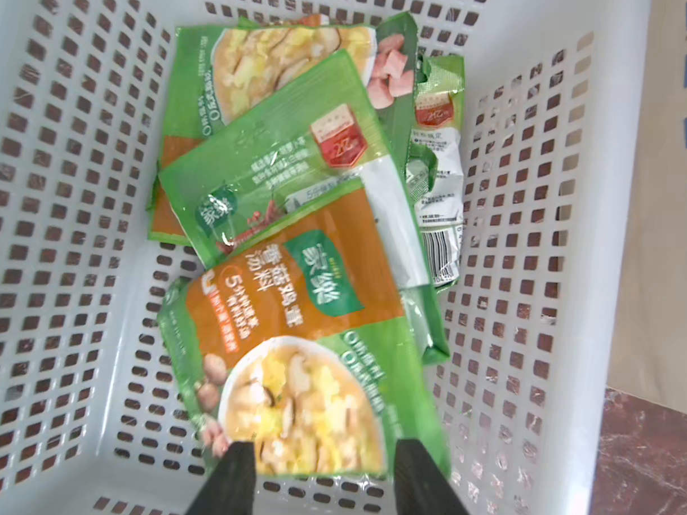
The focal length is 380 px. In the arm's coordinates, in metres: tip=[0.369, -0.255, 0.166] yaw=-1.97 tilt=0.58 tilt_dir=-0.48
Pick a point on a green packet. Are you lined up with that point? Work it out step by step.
Green packet: pixel (288, 337)
Where the gripper would land: (314, 369)
Error right in the picture: about -0.013 m
Error up in the picture: about 0.015 m
Picture right, in the arm's axes = (cos(yaw), sin(yaw)) = (cos(-1.97), sin(-1.97)) = (-0.389, -0.921)
Picture up, in the arm's axes = (-sin(yaw), cos(yaw)) = (0.921, -0.389)
Move = error right * picture right + error up * picture up = -0.013 * (-0.389, -0.921) + 0.015 * (0.921, -0.389) = (0.019, 0.006) m
New position = tip + move = (0.369, -0.255) + (0.019, 0.006) = (0.388, -0.249) m
Distance to move = sqrt(0.019^2 + 0.006^2) = 0.01992 m
Lined up (within 0.02 m)? 0.01992 < 0.02, so yes
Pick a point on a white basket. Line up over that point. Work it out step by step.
White basket: pixel (25, 466)
Where the gripper would land: (314, 369)
Error right in the picture: about -0.147 m
Error up in the picture: about -0.045 m
Picture right, in the arm's axes = (cos(yaw), sin(yaw)) = (cos(-1.97), sin(-1.97)) = (-0.389, -0.921)
Picture up, in the arm's axes = (-sin(yaw), cos(yaw)) = (0.921, -0.389)
Move = error right * picture right + error up * picture up = -0.147 * (-0.389, -0.921) + (-0.045) * (0.921, -0.389) = (0.016, 0.153) m
New position = tip + move = (0.369, -0.255) + (0.016, 0.153) = (0.385, -0.102) m
Distance to move = sqrt(0.016^2 + 0.153^2) = 0.154 m
Lined up before moving (within 0.02 m)? 0.154 >= 0.02, so no
